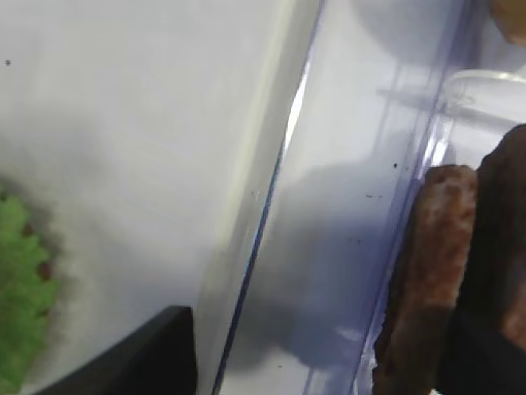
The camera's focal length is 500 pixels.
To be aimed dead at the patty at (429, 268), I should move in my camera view up.
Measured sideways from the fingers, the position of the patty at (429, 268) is 1.0 inches to the right.
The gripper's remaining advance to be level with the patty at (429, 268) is 0.5 inches.
